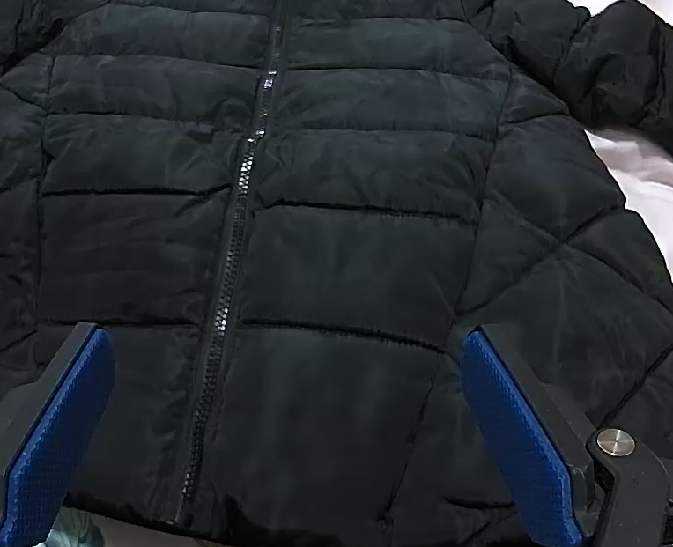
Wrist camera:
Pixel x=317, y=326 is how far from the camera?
Measured from the camera, pixel x=317, y=326 is 264 millimeters away.
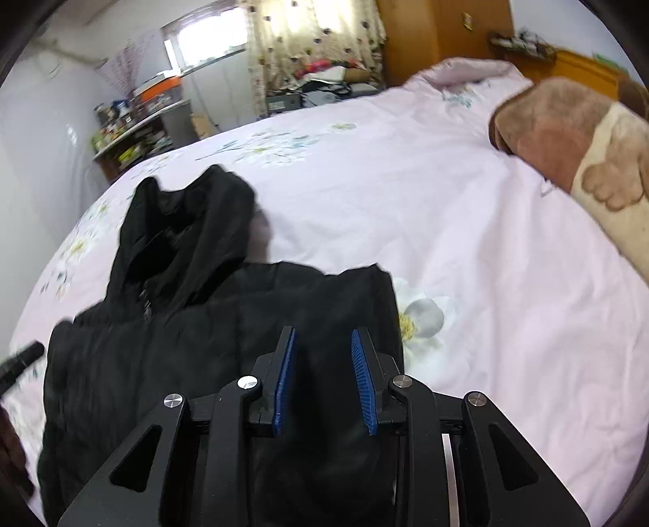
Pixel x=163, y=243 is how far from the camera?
Measured from the camera, pixel x=163, y=243 is 254 millimeters away.
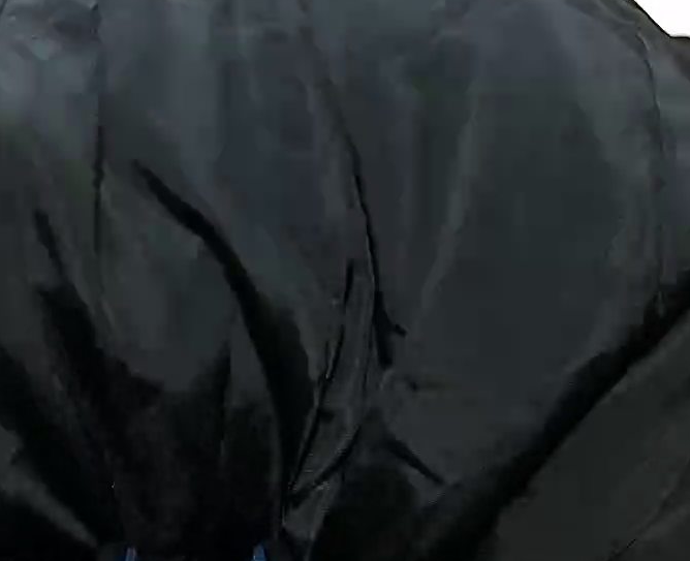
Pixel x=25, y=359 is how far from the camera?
Measured from the camera, pixel x=25, y=359 is 95 millimeters away.
